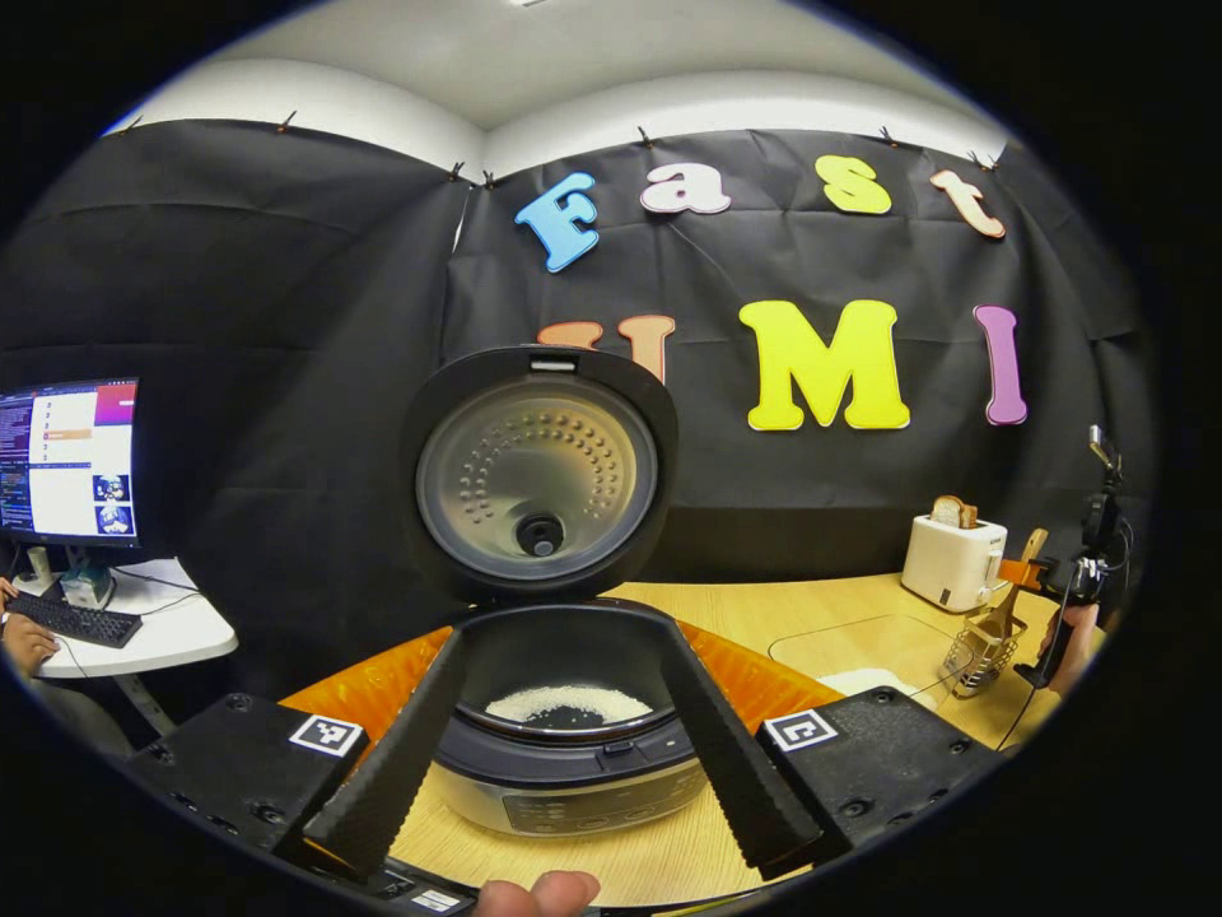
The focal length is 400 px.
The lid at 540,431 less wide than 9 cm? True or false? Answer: False.
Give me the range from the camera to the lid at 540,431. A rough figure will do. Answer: Approx. 29 cm.
